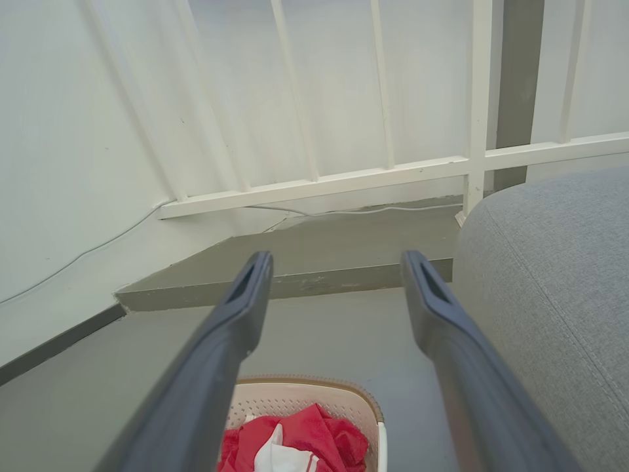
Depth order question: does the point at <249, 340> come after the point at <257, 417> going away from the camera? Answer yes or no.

no

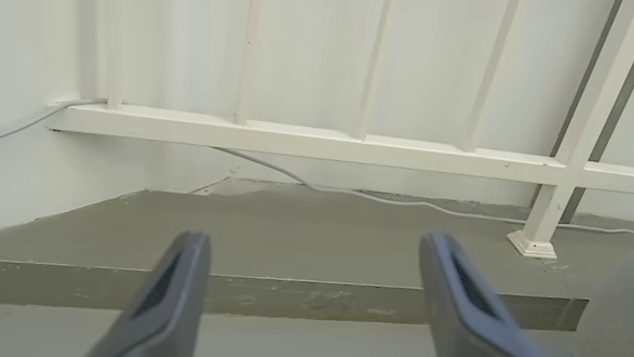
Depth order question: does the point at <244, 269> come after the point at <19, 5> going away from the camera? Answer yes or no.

yes

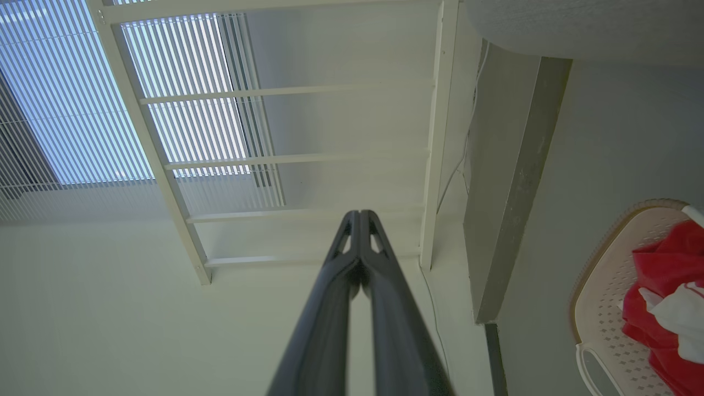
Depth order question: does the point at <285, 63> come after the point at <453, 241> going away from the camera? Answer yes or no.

no

